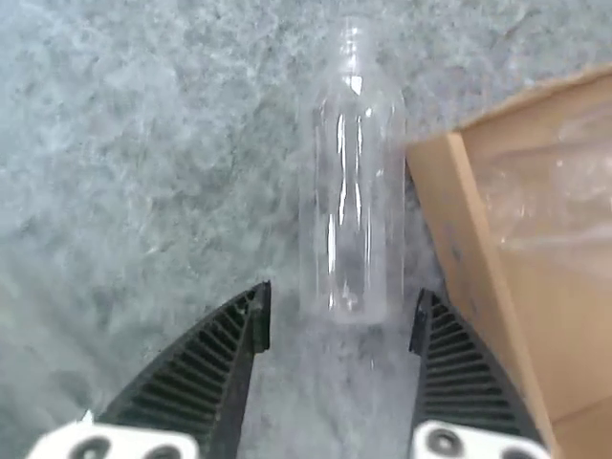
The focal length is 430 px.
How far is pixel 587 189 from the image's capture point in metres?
0.214

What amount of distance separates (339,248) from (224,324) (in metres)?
0.095

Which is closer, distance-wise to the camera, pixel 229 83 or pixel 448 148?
pixel 448 148

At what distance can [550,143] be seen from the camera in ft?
0.694

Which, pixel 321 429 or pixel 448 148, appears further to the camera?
pixel 321 429

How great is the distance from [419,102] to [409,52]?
0.024 meters

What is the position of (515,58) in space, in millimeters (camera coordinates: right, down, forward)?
(98, -83, 211)

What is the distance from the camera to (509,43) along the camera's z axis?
8.27 inches

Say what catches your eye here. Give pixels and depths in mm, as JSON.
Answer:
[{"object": "uncapped bottle", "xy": [349, 210], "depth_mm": 203}, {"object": "grey carpet", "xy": [134, 143], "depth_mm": 192}, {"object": "cardboard box", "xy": [469, 249], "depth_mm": 163}]

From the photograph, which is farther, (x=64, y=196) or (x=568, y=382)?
(x=568, y=382)

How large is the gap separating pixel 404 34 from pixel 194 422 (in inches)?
7.42

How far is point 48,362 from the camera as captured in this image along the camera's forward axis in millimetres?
191

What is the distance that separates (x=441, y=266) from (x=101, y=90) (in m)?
0.173

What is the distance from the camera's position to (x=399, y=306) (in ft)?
0.677

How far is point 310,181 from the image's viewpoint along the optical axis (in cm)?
20.0

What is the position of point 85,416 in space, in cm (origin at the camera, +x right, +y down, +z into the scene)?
(-10.2, 8.3, 19.2)

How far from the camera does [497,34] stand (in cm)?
20.9

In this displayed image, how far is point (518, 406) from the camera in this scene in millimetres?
85
